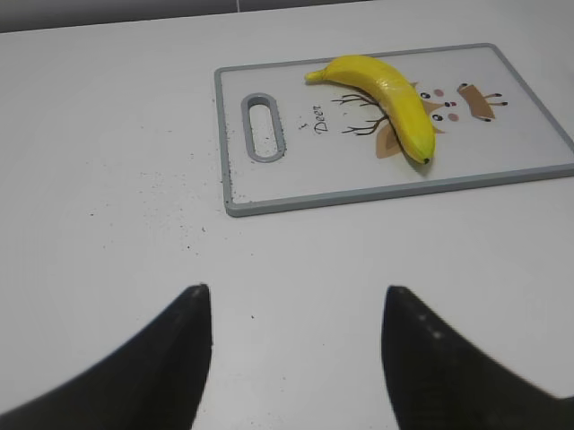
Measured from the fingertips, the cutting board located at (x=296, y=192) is 30.5cm away.
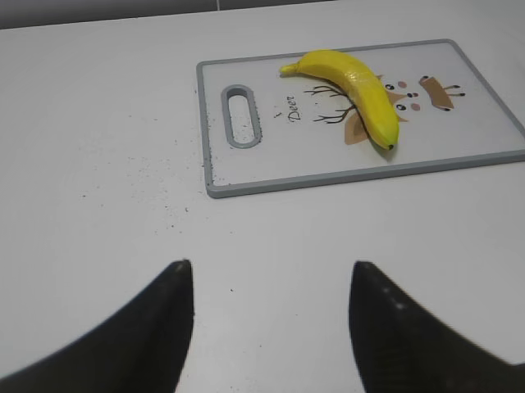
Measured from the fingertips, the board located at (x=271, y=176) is 30.3cm away.
